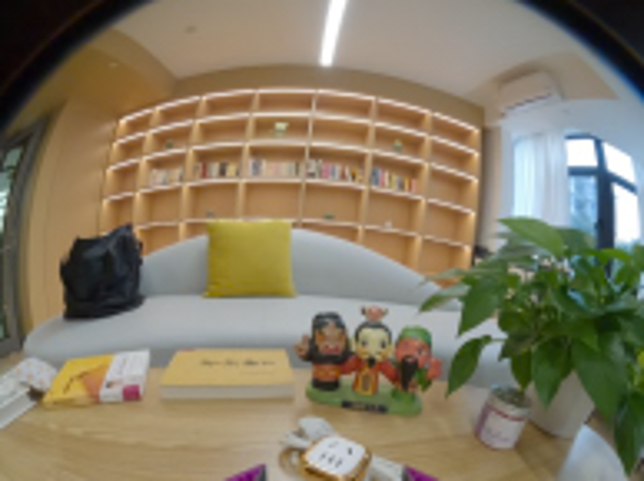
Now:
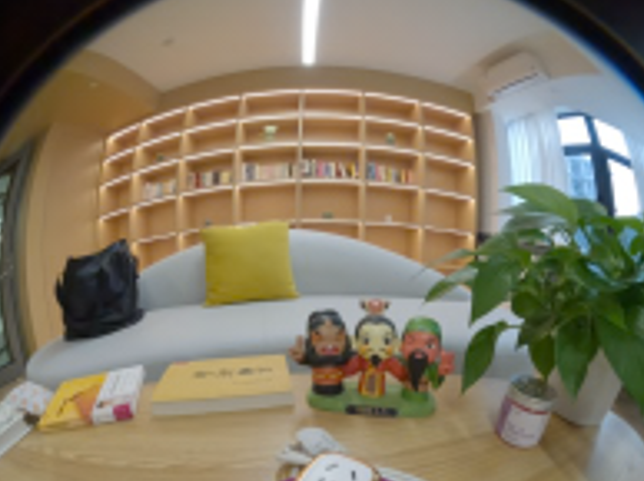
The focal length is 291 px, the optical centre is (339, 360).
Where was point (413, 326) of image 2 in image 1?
[407, 333]
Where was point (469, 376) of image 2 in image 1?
[454, 382]
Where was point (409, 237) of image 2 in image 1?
[407, 243]
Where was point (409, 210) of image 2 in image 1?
[410, 218]
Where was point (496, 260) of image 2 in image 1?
[486, 281]
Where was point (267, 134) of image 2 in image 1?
[277, 131]
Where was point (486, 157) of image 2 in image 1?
[490, 172]
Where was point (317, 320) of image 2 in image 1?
[321, 321]
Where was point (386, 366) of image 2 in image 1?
[380, 368]
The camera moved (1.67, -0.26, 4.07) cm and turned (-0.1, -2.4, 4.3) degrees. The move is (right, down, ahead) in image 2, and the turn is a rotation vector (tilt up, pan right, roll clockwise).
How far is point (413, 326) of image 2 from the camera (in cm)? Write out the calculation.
Match in image 1: (407, 333)
Lens distortion: small
Corrected for the turn = (407, 333) rotated by (0.1, 2.4, -4.3) degrees = (418, 327)
Shift in x = 418 − 413 = 5 px, too small to triangulate
Depth ≈ 36.9 cm
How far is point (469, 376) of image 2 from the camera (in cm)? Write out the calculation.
Match in image 1: (454, 382)
Lens distortion: too large to triangulate
Depth ≈ 33.2 cm
